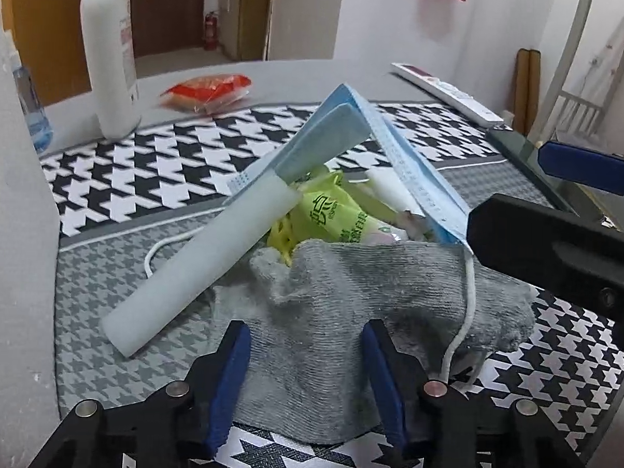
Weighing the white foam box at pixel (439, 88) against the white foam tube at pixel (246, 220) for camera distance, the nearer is the white foam tube.
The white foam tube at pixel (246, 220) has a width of 2.1 cm.
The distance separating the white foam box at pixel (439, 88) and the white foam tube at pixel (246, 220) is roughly 36.8 cm.
